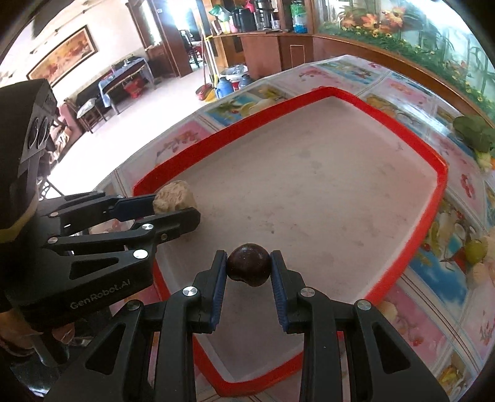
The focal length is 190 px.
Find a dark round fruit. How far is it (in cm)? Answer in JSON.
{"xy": [250, 263], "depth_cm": 10.7}
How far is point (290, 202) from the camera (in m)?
0.160
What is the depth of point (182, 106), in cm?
198.7
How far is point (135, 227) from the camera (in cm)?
10.3
